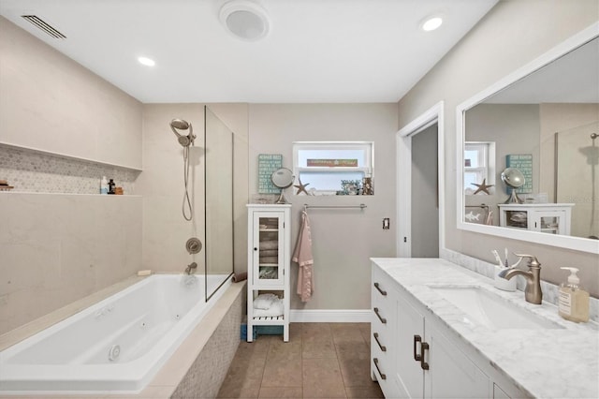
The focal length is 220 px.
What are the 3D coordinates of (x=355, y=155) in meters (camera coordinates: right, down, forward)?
(0.64, -0.51, 2.49)

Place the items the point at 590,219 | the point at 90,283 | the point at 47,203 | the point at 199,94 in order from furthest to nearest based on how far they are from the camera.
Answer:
the point at 199,94 → the point at 90,283 → the point at 47,203 → the point at 590,219

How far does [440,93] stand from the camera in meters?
1.66

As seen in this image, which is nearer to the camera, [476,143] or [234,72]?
[476,143]

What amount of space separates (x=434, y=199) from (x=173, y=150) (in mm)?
3033

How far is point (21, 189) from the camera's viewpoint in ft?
4.83

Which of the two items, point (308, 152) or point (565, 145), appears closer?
point (565, 145)

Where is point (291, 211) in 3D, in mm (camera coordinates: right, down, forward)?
(-88, 129, 2396)

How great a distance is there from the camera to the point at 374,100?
2.35m

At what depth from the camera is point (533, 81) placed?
3.33 ft

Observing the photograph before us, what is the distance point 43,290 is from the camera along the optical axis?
149cm

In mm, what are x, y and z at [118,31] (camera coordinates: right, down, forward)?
(-1160, -1076, 1390)

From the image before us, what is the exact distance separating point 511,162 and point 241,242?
7.48ft

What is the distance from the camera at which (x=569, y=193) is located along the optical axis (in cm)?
88

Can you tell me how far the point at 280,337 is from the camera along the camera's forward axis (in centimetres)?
213

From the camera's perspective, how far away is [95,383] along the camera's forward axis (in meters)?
0.99

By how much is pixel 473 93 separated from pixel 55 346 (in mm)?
3050

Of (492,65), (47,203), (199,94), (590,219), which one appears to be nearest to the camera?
(590,219)

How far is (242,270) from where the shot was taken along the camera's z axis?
2410mm

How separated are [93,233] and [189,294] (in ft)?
3.34

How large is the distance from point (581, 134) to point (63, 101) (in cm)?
302

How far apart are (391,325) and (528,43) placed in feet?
5.24

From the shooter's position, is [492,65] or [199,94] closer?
[492,65]
